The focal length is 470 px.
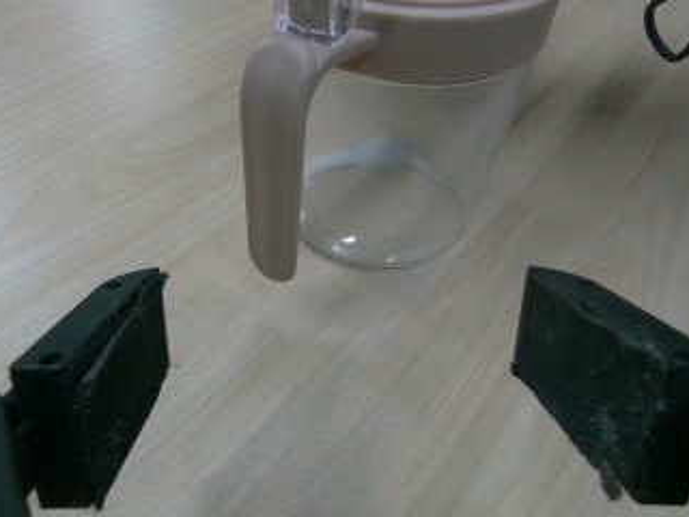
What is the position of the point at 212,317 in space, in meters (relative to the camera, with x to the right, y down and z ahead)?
(-0.046, 0.020, 0.157)

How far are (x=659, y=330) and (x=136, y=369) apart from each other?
0.273ft

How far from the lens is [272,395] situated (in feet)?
0.460

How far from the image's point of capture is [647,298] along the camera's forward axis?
17.8 centimetres

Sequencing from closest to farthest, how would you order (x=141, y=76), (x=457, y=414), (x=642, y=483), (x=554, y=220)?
(x=642, y=483), (x=457, y=414), (x=554, y=220), (x=141, y=76)

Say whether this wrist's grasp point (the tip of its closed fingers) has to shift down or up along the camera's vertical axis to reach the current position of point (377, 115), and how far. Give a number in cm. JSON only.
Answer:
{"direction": "up", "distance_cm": 4.6}

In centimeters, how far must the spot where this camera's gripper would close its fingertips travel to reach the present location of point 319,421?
4.8

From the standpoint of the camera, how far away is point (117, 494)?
11.7cm

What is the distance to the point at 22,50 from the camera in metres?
0.275

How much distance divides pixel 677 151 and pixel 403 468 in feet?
0.711

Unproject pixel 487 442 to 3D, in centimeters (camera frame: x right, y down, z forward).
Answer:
(4.0, 5.2, 13.5)

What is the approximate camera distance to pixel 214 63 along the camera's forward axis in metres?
0.279

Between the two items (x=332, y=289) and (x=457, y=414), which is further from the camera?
(x=332, y=289)

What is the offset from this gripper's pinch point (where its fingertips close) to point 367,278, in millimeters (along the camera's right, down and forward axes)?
(7, 1, 61)

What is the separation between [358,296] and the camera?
0.168m

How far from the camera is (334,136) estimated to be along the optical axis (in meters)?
0.138

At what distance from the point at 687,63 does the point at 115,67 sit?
35.3 cm

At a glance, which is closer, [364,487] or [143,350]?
[143,350]

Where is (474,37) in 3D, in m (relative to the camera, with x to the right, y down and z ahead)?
(0.030, -0.052, 0.112)

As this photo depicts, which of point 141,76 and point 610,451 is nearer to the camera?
point 610,451

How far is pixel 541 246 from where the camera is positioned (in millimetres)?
192

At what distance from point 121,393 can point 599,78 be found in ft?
1.035

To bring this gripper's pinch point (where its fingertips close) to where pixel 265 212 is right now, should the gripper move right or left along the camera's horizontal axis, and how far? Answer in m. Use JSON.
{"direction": "left", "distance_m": 0.022}

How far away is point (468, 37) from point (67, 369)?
10.8 centimetres

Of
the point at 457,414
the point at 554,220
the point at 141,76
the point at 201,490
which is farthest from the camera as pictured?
the point at 141,76

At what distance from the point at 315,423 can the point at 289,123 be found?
84mm

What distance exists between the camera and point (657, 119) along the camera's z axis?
0.263 m
